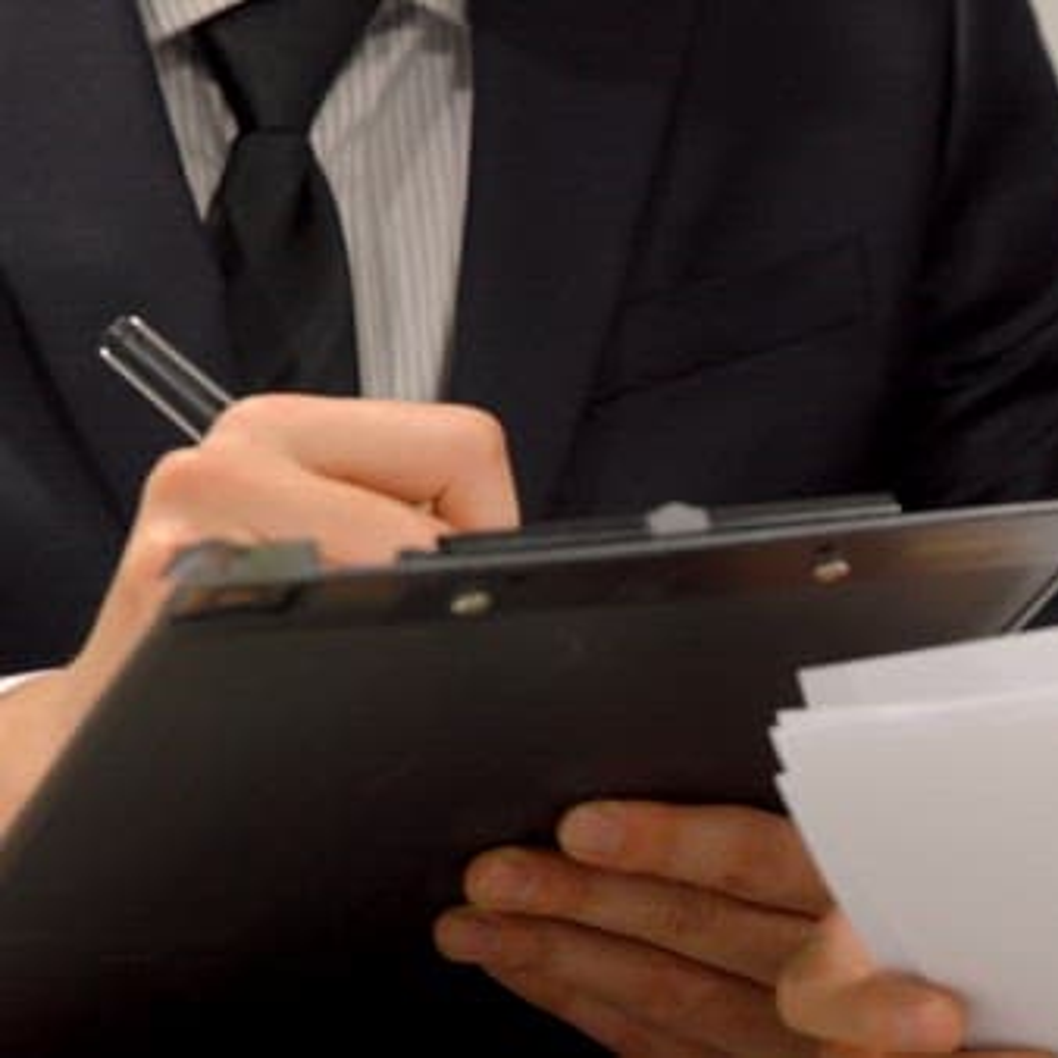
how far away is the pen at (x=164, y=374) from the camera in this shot 123.9 cm
